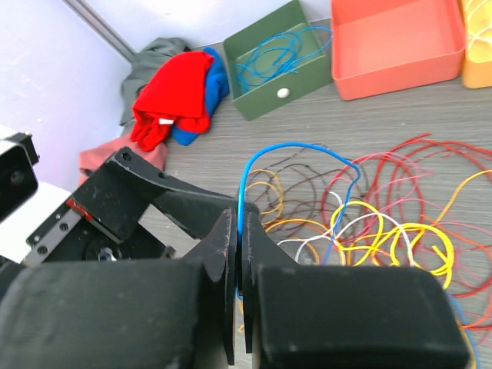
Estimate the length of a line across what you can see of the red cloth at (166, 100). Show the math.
True size ~ 14.2 cm
Edges: (137, 99), (203, 103)
Size in the image = sqrt((203 - 137)**2 + (103 - 99)**2) = 66 px
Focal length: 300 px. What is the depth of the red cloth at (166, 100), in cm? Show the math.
Distance = focal length * true size / size in the image = 300 * 14.2 / 66 = 64.5 cm
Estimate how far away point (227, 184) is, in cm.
57.4
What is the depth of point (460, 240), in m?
0.373
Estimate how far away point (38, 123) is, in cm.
68.7
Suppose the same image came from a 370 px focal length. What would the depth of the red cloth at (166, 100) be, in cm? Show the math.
Distance = focal length * true size / size in the image = 370 * 14.2 / 66 = 79.6 cm
